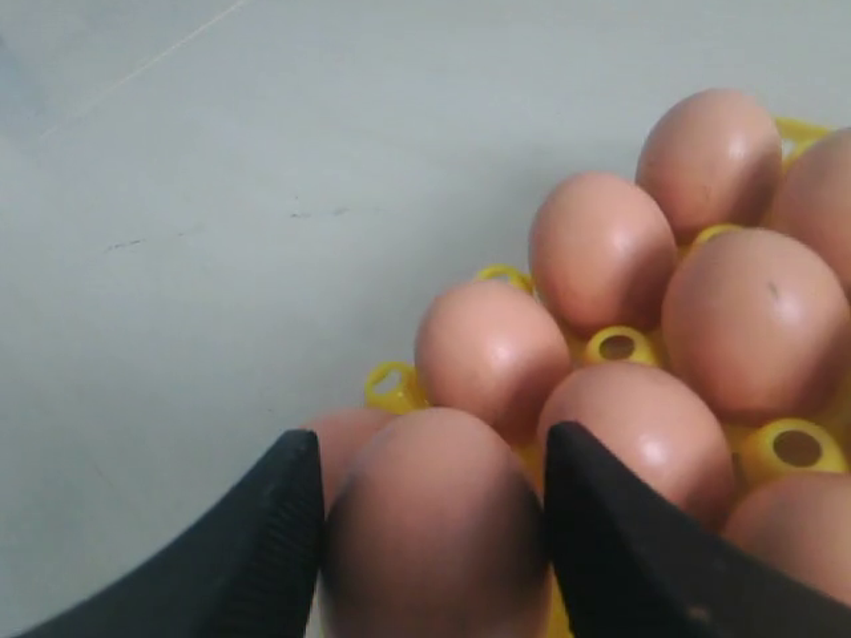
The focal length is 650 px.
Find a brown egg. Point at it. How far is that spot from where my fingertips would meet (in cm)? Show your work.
Where the fingertips would meet: at (431, 475), depth ≈ 12.0 cm
Brown egg: at (438, 525), depth ≈ 10.4 cm
Ahead = object depth - fingertip depth = 10.4 - 12.0 = -1.6 cm
Right of the fingertips ≈ 0.1 cm
Down from the fingertips ≈ 0.3 cm
Total distance = √(ahead² + right² + down²) = √((-1.6)² + 0.1² + 0.3²) = 1.6 cm
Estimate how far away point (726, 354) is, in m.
0.153
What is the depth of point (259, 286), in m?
0.338
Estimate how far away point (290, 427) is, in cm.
26.7
